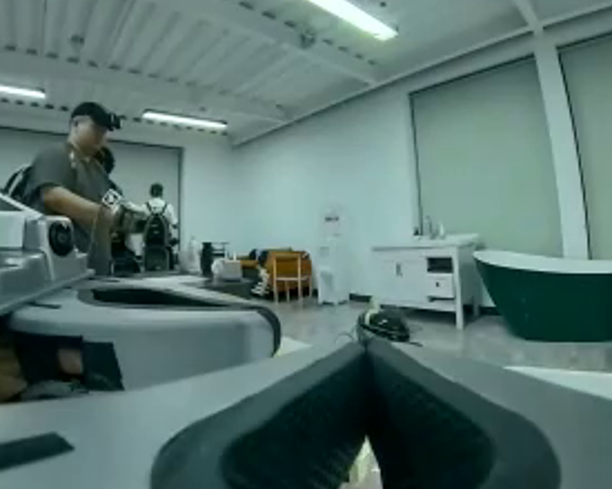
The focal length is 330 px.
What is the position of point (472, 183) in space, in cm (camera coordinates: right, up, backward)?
(181.4, 62.8, -331.8)

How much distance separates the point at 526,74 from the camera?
269.0 cm

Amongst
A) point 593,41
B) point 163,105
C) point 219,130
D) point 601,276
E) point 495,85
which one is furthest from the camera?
point 219,130

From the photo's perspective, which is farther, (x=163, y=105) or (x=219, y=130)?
(x=219, y=130)

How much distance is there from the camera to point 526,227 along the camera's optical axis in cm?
293.9

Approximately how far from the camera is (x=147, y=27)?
2.840 m

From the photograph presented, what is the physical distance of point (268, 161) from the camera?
5.859 m

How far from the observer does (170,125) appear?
5344mm

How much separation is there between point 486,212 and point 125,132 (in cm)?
543.5

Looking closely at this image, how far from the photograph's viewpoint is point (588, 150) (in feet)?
7.759

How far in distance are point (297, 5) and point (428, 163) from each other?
90.52 inches

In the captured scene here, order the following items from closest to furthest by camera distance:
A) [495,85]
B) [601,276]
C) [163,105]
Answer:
[601,276]
[495,85]
[163,105]

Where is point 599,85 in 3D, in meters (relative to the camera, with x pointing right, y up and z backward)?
(2.739, 1.401, -2.162)

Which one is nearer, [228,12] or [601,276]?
[601,276]

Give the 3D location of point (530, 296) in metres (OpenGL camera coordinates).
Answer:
(1.693, -0.469, -2.252)

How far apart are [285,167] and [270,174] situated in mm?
438

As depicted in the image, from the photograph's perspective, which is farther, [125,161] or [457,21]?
[125,161]

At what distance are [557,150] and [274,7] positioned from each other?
3020 mm

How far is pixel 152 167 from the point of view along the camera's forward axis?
5.336 meters

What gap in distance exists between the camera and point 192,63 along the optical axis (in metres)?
3.652

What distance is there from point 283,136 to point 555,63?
4236mm

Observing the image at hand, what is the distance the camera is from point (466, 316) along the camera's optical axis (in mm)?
3219

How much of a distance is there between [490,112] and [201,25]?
318.8 cm
